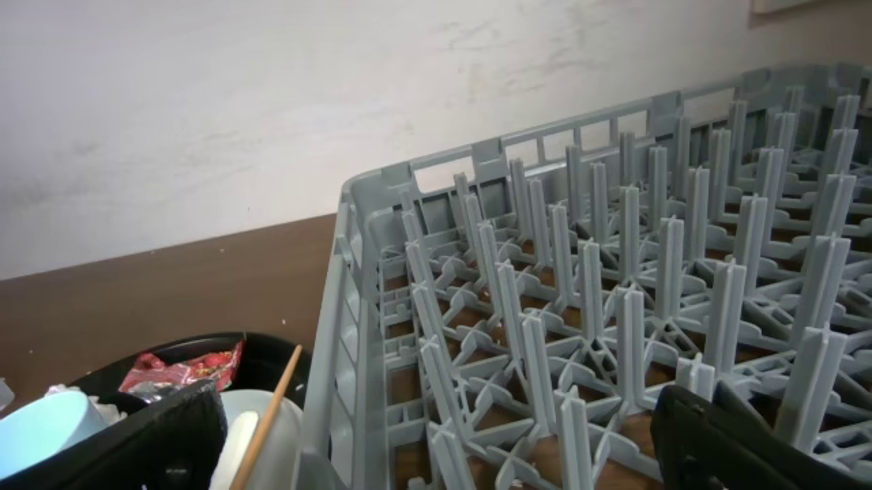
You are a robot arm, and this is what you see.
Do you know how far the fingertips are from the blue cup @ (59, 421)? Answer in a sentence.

Distance from the claw tips to the blue cup @ (59, 421) is estimated at 274 millimetres.

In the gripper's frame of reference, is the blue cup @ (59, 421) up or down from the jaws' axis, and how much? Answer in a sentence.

The gripper's vertical error to the blue cup @ (59, 421), expressed in its own frame, is 127 millimetres down.

